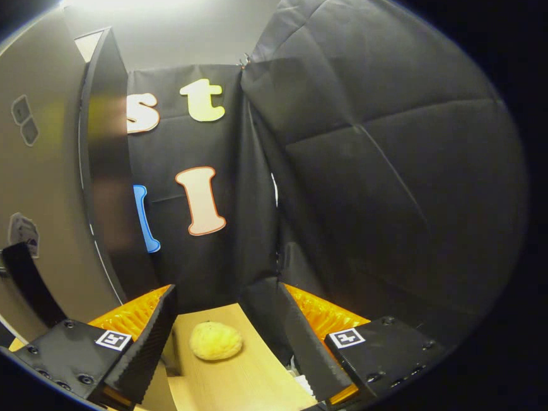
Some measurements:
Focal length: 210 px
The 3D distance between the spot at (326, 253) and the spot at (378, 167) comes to 38.5 cm.
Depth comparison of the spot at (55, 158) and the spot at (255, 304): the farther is the spot at (255, 304).
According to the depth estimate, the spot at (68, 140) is 15.4 cm from the camera.
